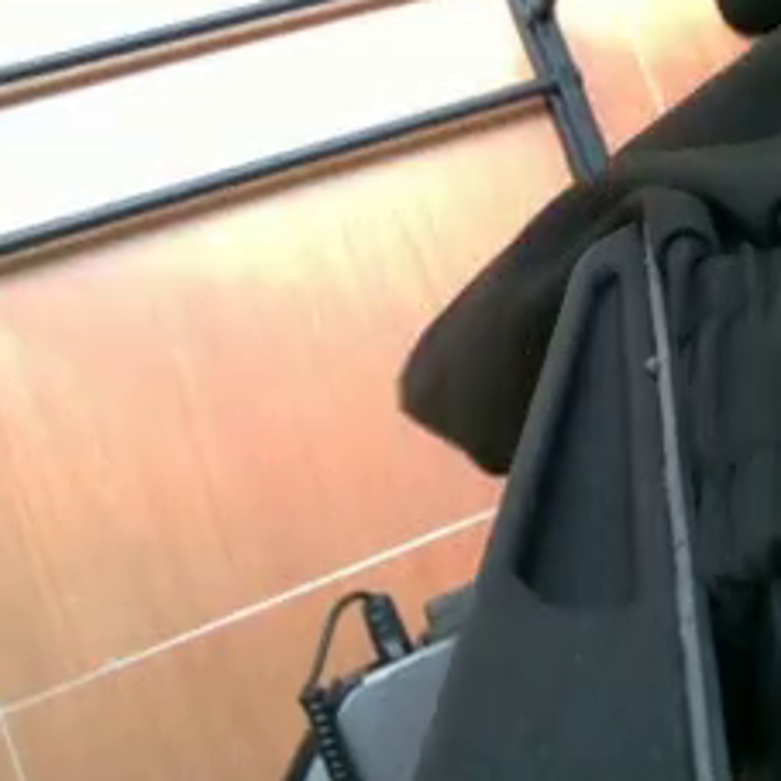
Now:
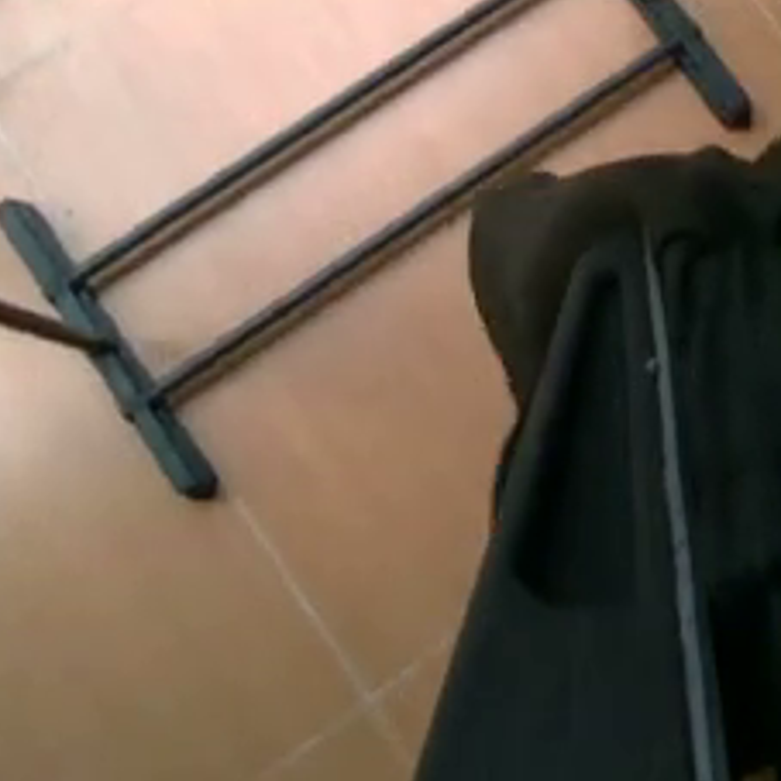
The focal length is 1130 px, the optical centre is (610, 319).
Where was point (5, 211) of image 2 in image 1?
out of view
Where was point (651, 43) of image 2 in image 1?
[528, 75]
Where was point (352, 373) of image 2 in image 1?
[93, 332]
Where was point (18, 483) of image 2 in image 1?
out of view
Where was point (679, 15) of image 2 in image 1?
[564, 56]
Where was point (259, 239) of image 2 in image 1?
[28, 152]
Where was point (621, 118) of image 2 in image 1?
[471, 143]
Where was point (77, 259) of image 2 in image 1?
out of view
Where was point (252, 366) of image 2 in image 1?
out of view
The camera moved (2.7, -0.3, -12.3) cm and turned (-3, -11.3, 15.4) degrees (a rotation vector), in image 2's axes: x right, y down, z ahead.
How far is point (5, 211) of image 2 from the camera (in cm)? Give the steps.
In image 1: out of view, so can't triangulate
Estimated depth ≈ 150.4 cm
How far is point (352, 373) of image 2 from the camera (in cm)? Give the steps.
In image 1: (93, 332)
Lens distortion: small
Without the rotation = (93, 332) rotated by (3, 11.3, -15.4) degrees = (354, 374)
Shift in x = 354 − 352 = 2 px, too small to triangulate
Estimated depth ≈ 152.2 cm
